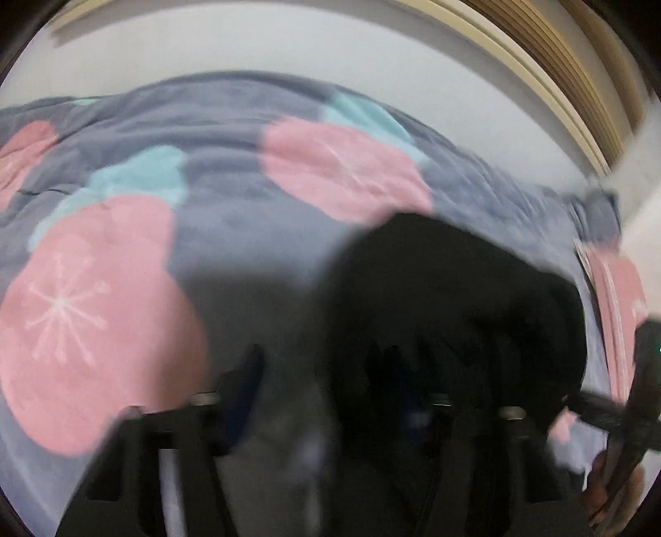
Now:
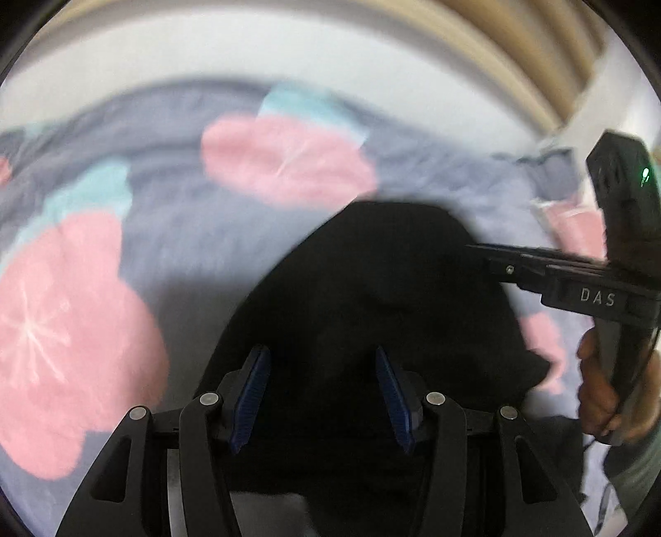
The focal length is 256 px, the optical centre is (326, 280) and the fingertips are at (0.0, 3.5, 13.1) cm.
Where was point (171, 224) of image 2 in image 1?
[223, 219]
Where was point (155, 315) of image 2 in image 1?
[197, 310]
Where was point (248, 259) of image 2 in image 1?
[296, 265]
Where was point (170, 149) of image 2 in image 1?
[227, 142]
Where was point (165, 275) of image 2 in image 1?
[211, 271]
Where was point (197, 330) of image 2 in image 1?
[237, 329]
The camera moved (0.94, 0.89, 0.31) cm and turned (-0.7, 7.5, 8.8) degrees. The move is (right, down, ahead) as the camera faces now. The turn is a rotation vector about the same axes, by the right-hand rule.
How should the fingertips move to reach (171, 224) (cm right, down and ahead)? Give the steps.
Match in image 1: (223, 219)
Lens distortion: too large to triangulate
Depth ≈ 16.3 cm
Right of the camera ≈ -11.6 cm
Down from the camera ≈ -4.2 cm
Offset = (right, down, depth) − fingertips = (-11.6, -4.2, 16.3) − (0.0, 3.5, 13.1) = (-11.6, -7.7, 3.2) cm
Between the fingers? no
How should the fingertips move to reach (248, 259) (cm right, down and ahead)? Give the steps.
Match in image 1: (296, 265)
Lens distortion: too large to triangulate
Depth ≈ 17.3 cm
Right of the camera ≈ -5.5 cm
Down from the camera ≈ -1.5 cm
Offset = (right, down, depth) − fingertips = (-5.5, -1.5, 17.3) − (0.0, 3.5, 13.1) = (-5.5, -5.0, 4.2) cm
Between the fingers? no
